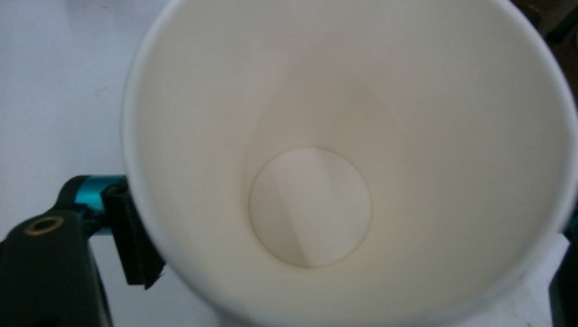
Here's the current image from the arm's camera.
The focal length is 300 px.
### Is the spot at pixel (x=509, y=143) or is the empty cup seen at (x=310, y=205) the farther one from the camera?
The empty cup seen at (x=310, y=205), I'd say.

### Work out how much farther the spot at pixel (x=331, y=94) lies from the camera than the spot at pixel (x=511, y=160) does. In millimetres, please.
My estimate is 33 millimetres.

### Where along the depth axis is the spot at pixel (x=440, y=52), counting from the camera in millimetres?
About 81 millimetres.

### I need the depth offset of the spot at pixel (x=376, y=191) relative to the spot at pixel (x=374, y=75), please. In millimetres, please.
Depth difference is 27 millimetres.

### what depth is the spot at pixel (x=502, y=146) at
In millimetres, please.
About 74 millimetres.

### How much is the distance from the empty cup seen at (x=310, y=205) to the spot at pixel (x=331, y=94) in millimetres?
I get 52 millimetres.

